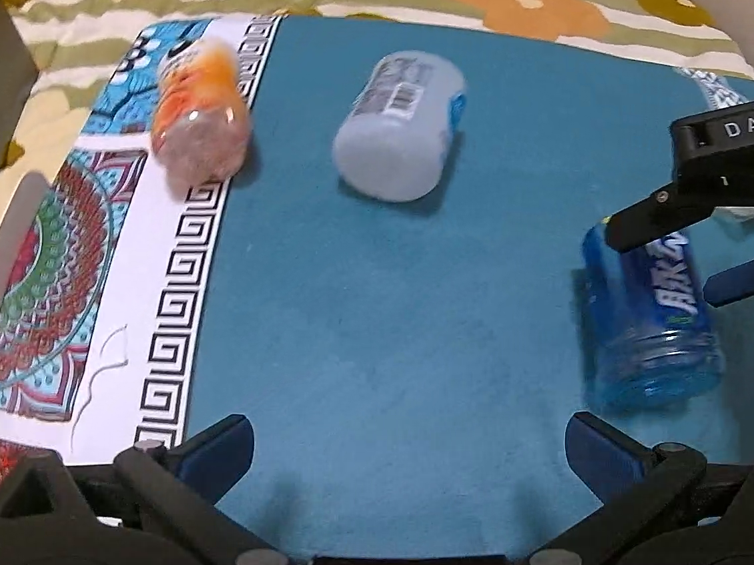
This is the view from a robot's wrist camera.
Query: Which way would a fan aimed from the orange cup seen at x=203, y=110 at the white cup seen at x=396, y=127 push the air, right or left as seen by the camera?
Result: right
Query: Which of the image's two halves, right or left, should you print if you want the orange cup seen at x=203, y=110 out of the print?
Result: right
